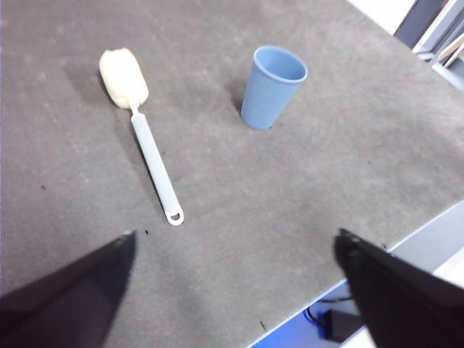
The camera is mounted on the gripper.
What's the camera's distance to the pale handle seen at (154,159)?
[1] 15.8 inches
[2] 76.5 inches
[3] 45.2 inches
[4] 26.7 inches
[1]
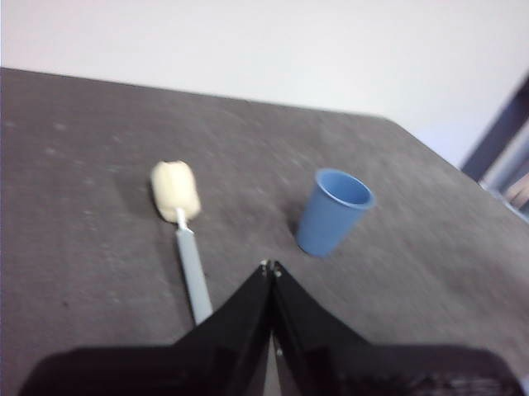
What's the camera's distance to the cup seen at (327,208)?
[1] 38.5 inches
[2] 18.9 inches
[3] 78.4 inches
[2]
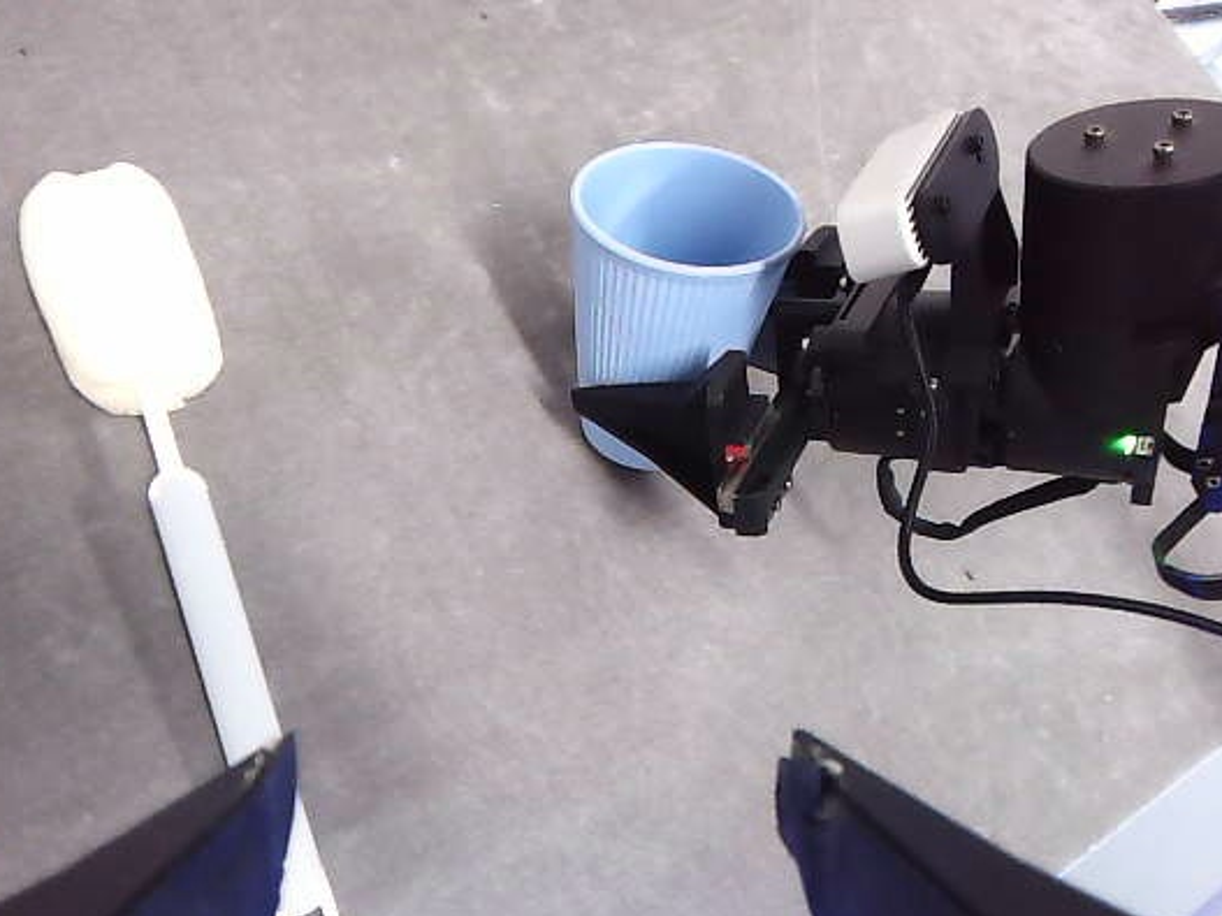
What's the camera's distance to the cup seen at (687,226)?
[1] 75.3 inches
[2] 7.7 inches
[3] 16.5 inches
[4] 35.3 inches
[3]
